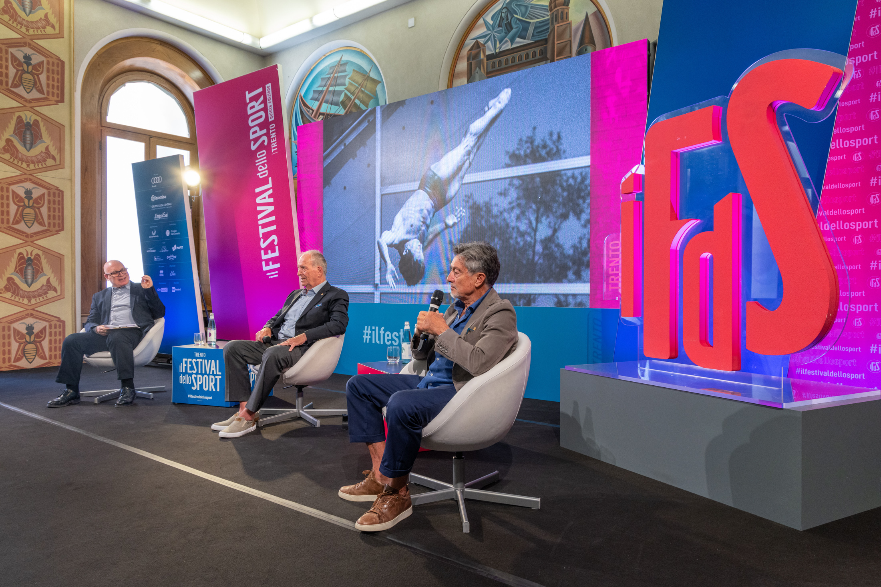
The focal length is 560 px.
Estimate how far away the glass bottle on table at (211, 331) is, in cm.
459.4
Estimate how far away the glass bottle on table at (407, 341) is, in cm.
394.9
